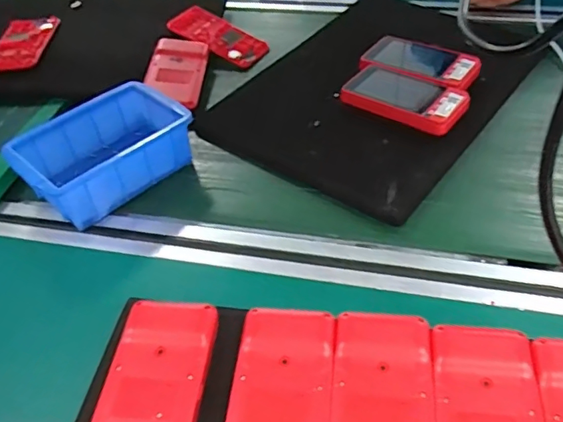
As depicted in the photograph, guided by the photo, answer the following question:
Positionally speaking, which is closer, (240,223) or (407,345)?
(407,345)

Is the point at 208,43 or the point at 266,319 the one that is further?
the point at 208,43

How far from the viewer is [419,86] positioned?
53.7 cm

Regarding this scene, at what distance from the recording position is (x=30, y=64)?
629 mm

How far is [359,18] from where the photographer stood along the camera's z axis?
66.3 centimetres

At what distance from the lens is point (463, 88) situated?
0.54 m

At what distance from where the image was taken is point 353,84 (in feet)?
1.80

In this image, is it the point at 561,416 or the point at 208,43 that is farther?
the point at 208,43

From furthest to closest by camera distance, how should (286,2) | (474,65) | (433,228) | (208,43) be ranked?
1. (286,2)
2. (208,43)
3. (474,65)
4. (433,228)

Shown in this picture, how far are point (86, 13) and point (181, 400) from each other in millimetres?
603

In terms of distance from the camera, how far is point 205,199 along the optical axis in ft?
1.62

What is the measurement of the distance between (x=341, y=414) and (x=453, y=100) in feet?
1.11

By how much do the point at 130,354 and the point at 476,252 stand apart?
0.914ft

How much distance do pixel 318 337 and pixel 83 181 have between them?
0.782 ft

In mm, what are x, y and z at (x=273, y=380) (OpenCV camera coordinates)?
(-5, 107, 320)

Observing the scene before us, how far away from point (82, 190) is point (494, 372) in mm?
345

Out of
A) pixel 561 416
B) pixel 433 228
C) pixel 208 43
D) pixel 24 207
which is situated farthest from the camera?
pixel 208 43

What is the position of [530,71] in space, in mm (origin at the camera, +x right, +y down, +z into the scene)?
(291, -163, 594)

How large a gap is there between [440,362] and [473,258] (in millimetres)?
122

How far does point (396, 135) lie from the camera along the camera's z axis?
50.2cm

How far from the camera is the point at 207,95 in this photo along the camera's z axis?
60.6 centimetres

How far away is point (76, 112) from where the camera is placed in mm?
498

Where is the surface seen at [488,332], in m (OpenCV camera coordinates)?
(0.136, 0.080, 0.329)
